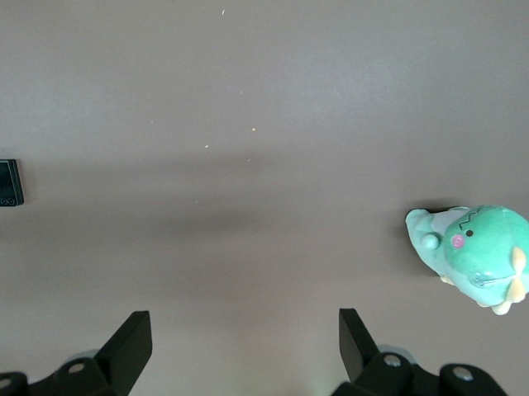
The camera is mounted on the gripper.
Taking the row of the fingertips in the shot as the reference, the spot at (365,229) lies above it.
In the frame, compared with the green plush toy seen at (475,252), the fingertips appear lower.
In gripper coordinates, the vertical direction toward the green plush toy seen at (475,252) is down.
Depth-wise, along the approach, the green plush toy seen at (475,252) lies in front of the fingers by 21 cm.
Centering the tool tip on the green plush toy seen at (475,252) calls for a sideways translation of 26 cm right.
